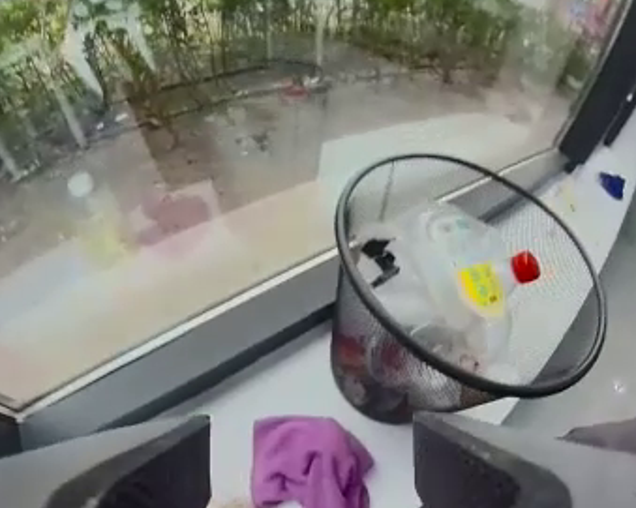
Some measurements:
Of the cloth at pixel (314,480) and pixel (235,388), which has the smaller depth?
cloth at pixel (314,480)

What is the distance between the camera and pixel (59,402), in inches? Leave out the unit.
9.9

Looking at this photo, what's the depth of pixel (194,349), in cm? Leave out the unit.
32.0

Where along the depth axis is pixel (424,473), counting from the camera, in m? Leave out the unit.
0.071

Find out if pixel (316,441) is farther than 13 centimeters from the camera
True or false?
True.

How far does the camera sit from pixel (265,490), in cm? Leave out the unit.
25.9

